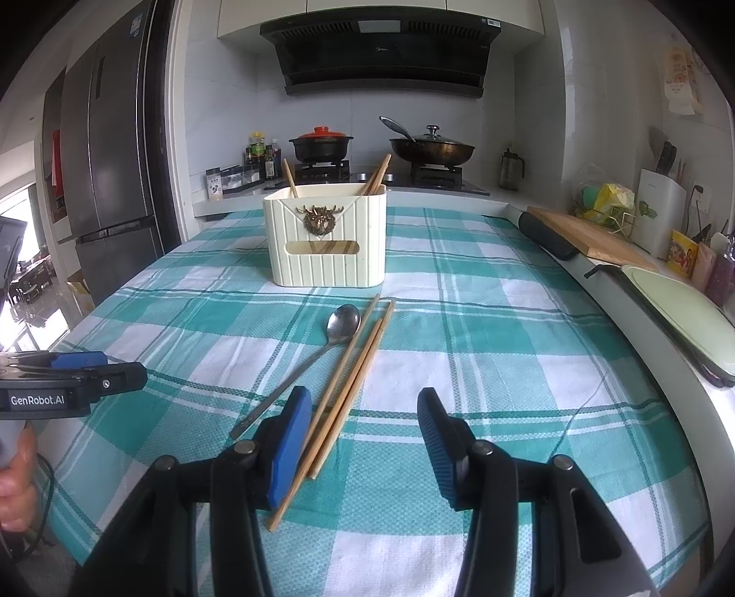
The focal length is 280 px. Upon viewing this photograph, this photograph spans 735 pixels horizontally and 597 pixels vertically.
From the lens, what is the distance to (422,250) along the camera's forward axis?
498mm

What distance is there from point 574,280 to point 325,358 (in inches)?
18.03

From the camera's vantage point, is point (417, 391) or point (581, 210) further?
point (581, 210)

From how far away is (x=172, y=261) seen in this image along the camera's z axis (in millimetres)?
505

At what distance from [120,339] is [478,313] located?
18.91 inches

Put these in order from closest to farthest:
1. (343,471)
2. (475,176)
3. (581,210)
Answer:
(343,471), (581,210), (475,176)

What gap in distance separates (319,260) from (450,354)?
204 mm

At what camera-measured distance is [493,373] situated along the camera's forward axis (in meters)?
0.24

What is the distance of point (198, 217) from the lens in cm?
83.5

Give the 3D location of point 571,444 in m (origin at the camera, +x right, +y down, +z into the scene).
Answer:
(0.170, 0.104, 0.166)

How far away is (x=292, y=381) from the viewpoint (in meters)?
0.24

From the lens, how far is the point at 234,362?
259mm

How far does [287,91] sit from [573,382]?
1430 mm

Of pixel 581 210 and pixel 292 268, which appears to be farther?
pixel 581 210

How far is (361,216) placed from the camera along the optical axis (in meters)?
0.33

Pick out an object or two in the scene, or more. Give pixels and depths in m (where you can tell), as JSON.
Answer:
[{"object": "pot", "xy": [322, 145], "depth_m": 0.884}, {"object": "green tray", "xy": [685, 303]}, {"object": "fridge", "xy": [106, 161]}, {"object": "table", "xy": [483, 322], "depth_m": 0.313}, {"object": "cutting board", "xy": [593, 239], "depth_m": 0.389}, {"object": "metal spoon", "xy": [322, 354], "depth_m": 0.272}]

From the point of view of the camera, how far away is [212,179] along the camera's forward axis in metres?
0.81

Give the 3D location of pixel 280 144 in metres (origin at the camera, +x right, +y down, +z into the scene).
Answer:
(-0.410, -0.862, 1.170)
